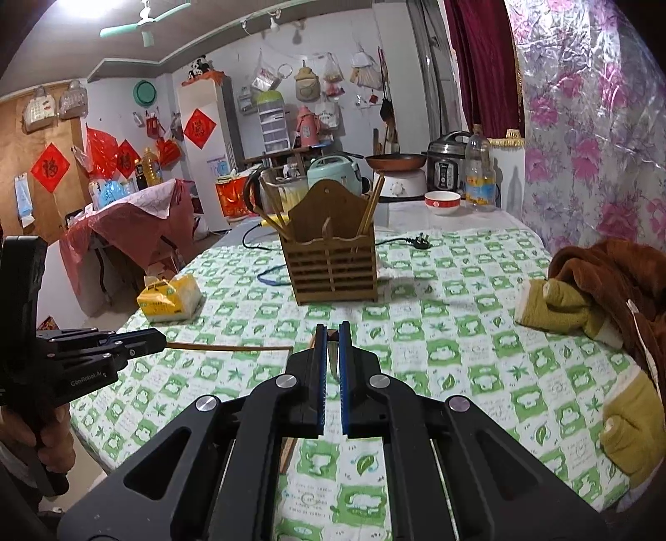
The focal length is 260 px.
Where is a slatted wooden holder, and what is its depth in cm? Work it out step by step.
Pixel: (331, 264)
Edges: (324, 180), (331, 300)
Size in pixels = √((331 - 324)² + (300 - 180)²) = 120 px
True size ≈ 20.1 cm
Distance from the camera = focal length · true size / size in pixels = 260 · 20.1 / 120 = 43.5 cm
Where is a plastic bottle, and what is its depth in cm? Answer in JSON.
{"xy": [479, 187], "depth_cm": 70.4}
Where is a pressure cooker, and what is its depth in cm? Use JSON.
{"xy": [445, 172], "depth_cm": 85.5}
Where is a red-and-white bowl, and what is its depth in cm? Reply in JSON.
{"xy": [442, 203], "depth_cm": 71.3}
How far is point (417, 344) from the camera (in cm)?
31.9
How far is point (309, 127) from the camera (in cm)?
195.7
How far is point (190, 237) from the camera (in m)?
1.99
